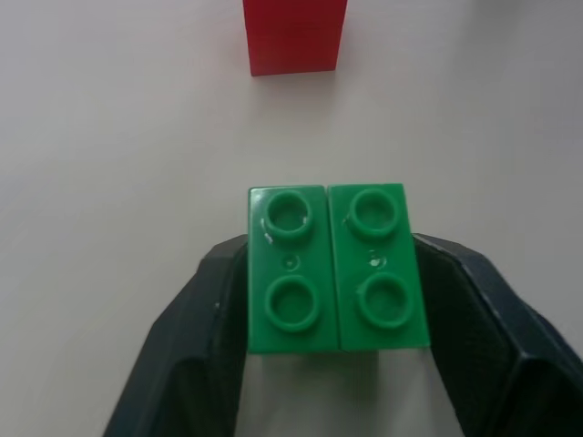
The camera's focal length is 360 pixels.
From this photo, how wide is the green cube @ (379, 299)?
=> roughly 1.7 centimetres
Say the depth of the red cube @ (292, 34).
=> roughly 12.0 centimetres
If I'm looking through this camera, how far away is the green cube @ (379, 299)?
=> roughly 7.4 centimetres
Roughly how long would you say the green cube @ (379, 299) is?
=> roughly 3.4 centimetres
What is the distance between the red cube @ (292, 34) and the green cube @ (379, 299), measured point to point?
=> roughly 9.3 centimetres
